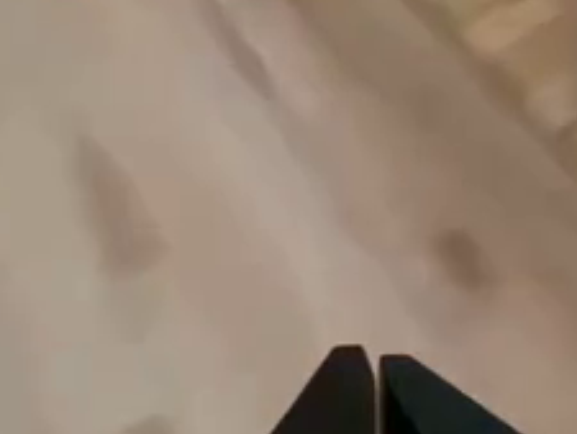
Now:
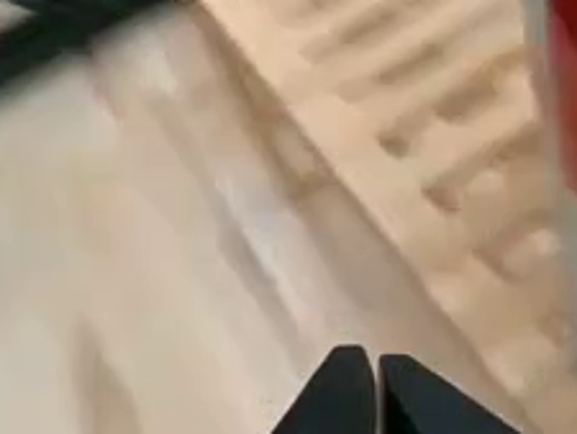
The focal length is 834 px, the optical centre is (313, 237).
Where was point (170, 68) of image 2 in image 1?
out of view
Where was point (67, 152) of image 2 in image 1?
out of view
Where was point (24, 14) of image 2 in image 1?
out of view
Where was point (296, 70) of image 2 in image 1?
out of view
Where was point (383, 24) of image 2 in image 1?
out of view
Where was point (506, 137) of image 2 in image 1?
out of view
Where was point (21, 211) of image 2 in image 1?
out of view
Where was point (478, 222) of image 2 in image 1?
out of view
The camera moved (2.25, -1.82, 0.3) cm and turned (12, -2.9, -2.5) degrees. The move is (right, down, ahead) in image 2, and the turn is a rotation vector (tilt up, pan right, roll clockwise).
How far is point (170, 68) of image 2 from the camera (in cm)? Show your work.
Same point in image 1: out of view, so can't triangulate
Depth by eye ≈ 58.6 cm
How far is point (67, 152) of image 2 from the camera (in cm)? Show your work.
Same point in image 1: out of view, so can't triangulate
Depth by eye ≈ 56.1 cm
